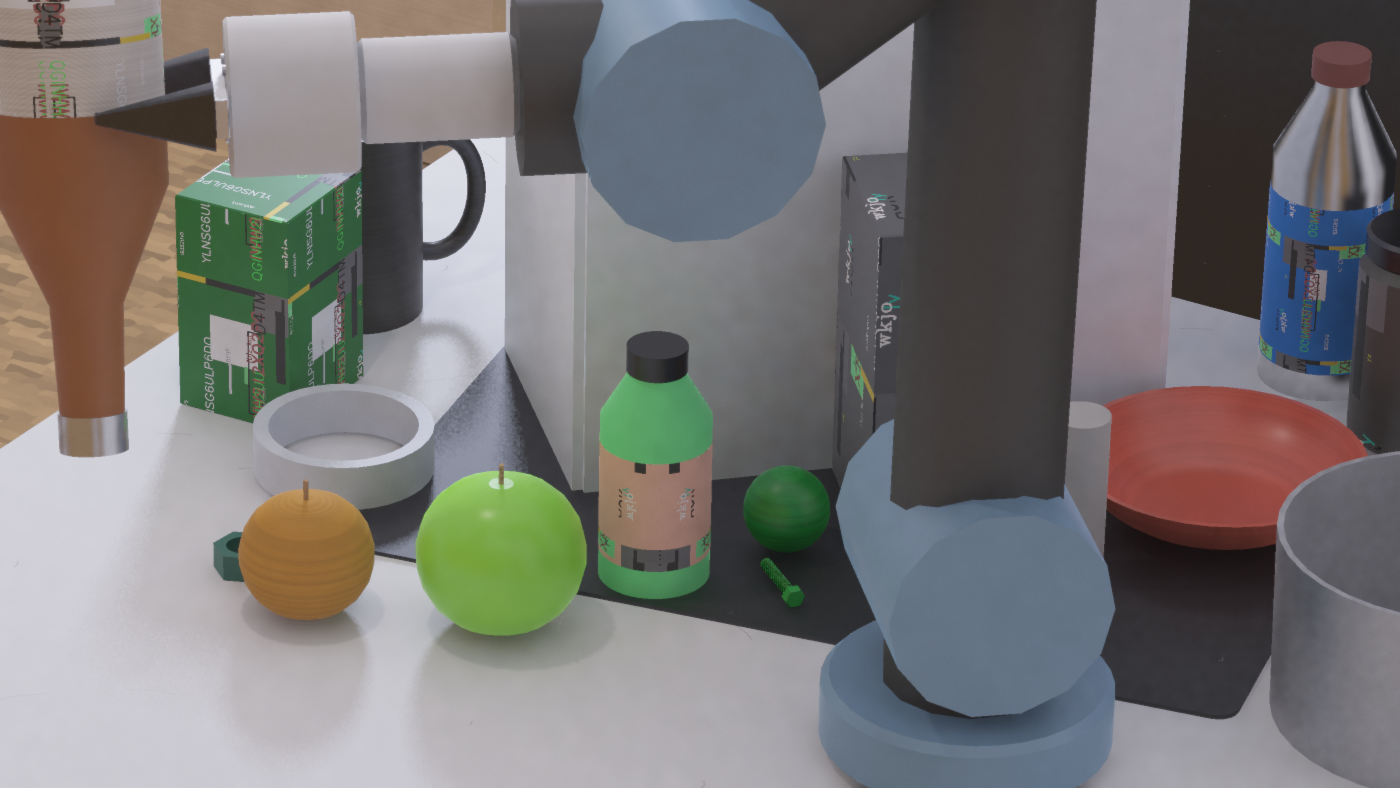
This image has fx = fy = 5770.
The direct distance between the bowl at (x=1216, y=462) and the ball at (x=786, y=508) works out to 0.25 meters.
Straight-line distance, the bolt at (x=783, y=584) to the spot at pixel (x=34, y=64): 0.55 meters.
A straight line from the bottle at (x=1322, y=226) to the spot at pixel (x=866, y=470) would be 0.41 meters long.
The bolt at (x=783, y=584) has a depth from the camera of 2.80 meters.
The camera depth at the bottle at (x=1322, y=226) is 2.96 meters.
The camera sees the ball at (x=786, y=508) at a depth of 2.82 meters.
